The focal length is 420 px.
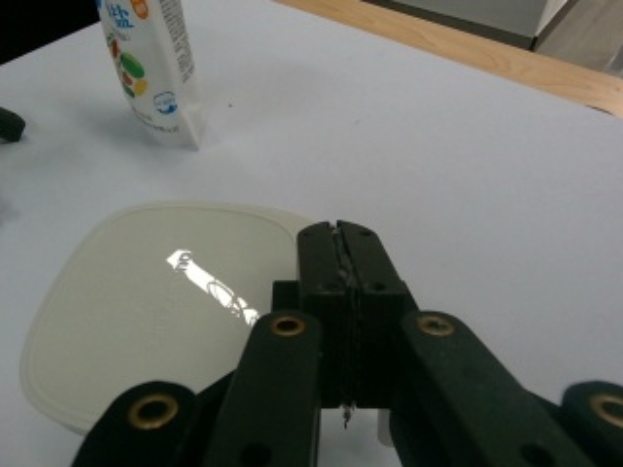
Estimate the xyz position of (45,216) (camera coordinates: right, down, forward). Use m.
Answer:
(-0.191, -0.012, 0.296)

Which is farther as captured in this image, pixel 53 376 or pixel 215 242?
pixel 215 242

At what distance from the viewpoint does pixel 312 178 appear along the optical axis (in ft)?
1.02

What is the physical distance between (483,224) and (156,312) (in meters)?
0.21

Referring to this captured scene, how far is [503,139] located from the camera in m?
0.33

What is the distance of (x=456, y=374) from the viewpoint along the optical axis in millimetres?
61

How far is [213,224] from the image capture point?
11.15 inches

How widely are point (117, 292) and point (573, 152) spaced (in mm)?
332

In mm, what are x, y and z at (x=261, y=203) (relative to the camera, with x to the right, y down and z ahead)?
(-35, -21, 297)

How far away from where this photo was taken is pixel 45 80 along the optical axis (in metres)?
0.41

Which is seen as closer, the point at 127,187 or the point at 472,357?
the point at 472,357

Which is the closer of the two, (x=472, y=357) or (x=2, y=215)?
(x=472, y=357)

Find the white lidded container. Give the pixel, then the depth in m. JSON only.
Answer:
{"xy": [168, 300], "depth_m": 0.247}

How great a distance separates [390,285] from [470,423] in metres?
0.03

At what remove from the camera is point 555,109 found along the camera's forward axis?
0.35 metres

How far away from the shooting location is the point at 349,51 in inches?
16.56

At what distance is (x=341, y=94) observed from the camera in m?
0.38

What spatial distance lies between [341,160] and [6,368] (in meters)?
0.25
